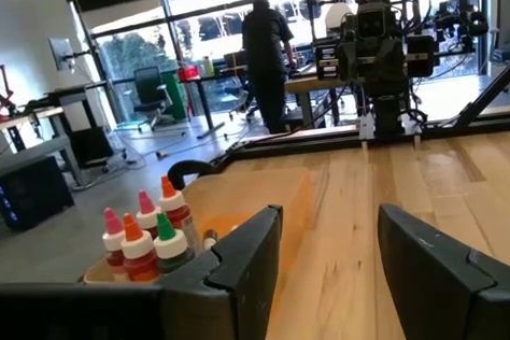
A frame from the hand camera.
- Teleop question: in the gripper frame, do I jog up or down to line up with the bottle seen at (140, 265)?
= down
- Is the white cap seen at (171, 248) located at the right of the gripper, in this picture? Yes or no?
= No
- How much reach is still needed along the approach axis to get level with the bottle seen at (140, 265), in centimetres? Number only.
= 16.1
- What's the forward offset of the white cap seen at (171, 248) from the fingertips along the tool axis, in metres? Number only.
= 0.165
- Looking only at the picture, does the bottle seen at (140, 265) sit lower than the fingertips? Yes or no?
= Yes
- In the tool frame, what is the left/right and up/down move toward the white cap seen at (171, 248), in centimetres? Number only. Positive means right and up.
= [-12.3, -12.1]
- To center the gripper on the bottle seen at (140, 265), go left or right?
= left
